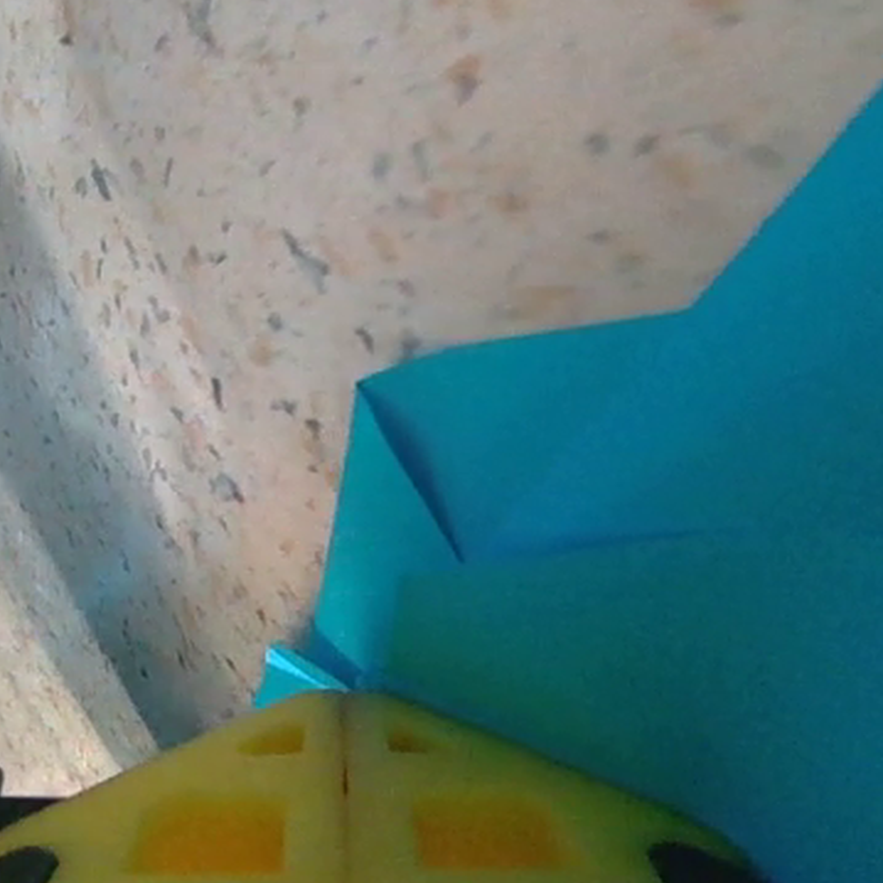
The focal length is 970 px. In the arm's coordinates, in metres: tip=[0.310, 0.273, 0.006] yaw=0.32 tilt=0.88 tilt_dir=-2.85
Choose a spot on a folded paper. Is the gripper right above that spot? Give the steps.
Folded paper: pixel (778, 621)
Spot straight below the gripper: (386, 719)
Offset right in the image ≈ 0.035 m
Offset up in the image ≈ 0.034 m
Image right, in the arm's axes = (cos(yaw), sin(yaw)) = (cos(0.32), sin(0.32)) = (0.949, 0.315)
Image up, in the arm's axes = (-sin(yaw), cos(yaw)) = (-0.315, 0.949)
Move = offset right × image right + offset up × image up = 0.035 × (0.949, 0.315) + 0.034 × (-0.315, 0.949) = (0.023, 0.043) m
Target = tip + move = (0.310, 0.273) + (0.023, 0.043) = (0.333, 0.316) m
Length of the move = √(0.023² + 0.043²) = 0.049 m
Lined up (within 0.02 m)? 0.049 ≥ 0.02, so no
